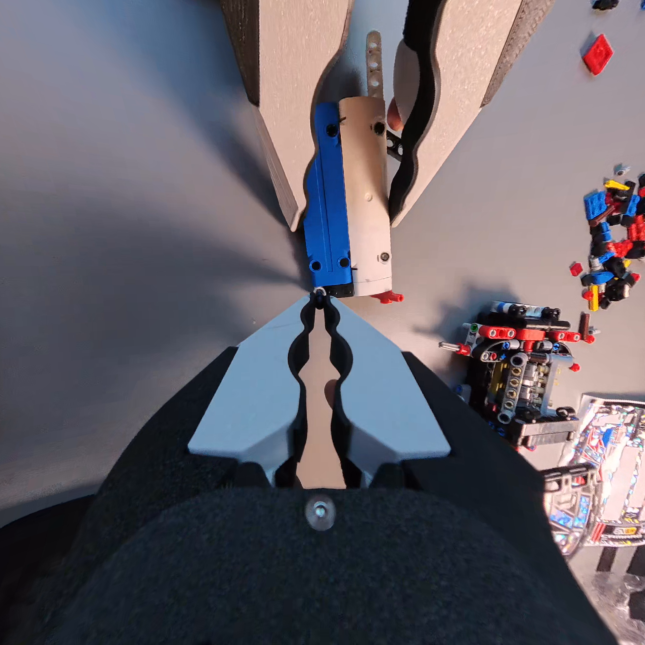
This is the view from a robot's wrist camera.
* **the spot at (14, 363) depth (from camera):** 5 in
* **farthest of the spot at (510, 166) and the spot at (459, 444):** the spot at (510, 166)
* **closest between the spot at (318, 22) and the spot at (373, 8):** the spot at (318, 22)
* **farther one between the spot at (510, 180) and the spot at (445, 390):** the spot at (510, 180)
